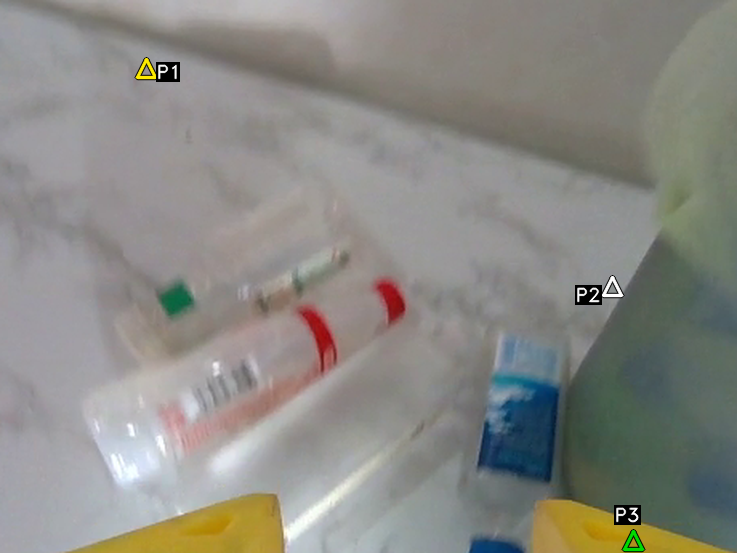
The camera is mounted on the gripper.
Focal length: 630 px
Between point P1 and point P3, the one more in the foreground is point P3.
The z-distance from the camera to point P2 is 471 mm.
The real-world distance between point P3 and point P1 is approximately 596 mm.
